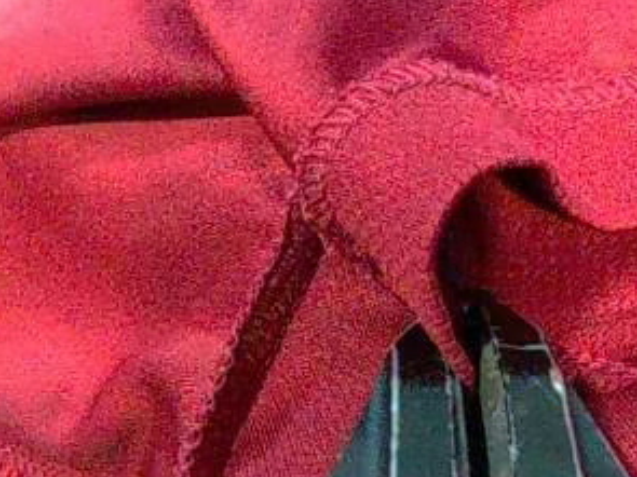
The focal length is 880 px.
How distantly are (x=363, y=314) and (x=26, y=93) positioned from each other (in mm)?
75

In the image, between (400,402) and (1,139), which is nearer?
(400,402)

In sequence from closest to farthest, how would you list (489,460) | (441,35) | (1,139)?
(489,460) → (441,35) → (1,139)

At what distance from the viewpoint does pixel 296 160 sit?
4.05 inches

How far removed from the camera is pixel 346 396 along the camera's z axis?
0.360ft

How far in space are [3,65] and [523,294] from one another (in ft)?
0.328

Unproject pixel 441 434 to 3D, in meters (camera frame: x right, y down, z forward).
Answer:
(0.011, 0.018, 0.079)

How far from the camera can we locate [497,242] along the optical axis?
10.1 centimetres

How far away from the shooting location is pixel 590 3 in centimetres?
11.4

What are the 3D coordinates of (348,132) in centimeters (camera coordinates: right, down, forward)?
(0.4, -1.2, 9.8)

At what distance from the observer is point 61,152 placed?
0.490 ft

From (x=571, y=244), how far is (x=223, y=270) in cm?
5.0

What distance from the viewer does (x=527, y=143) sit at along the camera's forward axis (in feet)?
0.313

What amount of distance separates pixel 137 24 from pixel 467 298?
0.257ft

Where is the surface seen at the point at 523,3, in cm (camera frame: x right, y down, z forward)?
(2.8, -3.2, 11.6)

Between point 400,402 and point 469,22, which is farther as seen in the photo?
point 469,22

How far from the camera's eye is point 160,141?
0.461 feet

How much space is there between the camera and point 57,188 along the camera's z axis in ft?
0.482

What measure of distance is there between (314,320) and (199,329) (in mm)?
20

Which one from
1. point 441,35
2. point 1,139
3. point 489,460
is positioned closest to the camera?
point 489,460

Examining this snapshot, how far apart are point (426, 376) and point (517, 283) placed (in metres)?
0.022

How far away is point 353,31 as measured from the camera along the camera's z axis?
11.4 centimetres

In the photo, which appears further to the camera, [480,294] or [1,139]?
[1,139]
